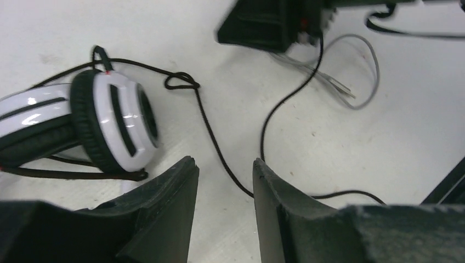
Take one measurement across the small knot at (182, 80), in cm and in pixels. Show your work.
True size ≈ 3.7 cm
Edges: (165, 80), (194, 80)
Apparent size = 194 − 165 = 29 px
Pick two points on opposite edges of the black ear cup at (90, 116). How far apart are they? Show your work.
True size ≈ 8.6 cm
Edges: (79, 73), (105, 172)
Apparent size = √((105 − 79)² + (172 − 73)²) = 102 px
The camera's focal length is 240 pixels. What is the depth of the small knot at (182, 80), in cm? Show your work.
Distance = focal length × true size ÷ apparent size = 240 × 3.7 ÷ 29 = 30.6 cm
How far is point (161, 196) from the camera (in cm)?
8.3
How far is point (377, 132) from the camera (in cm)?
34.2
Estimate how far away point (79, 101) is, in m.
0.182
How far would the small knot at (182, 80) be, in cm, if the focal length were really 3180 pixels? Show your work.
Distance = focal length × true size ÷ apparent size = 3180 × 3.7 ÷ 29 = 405.7 cm
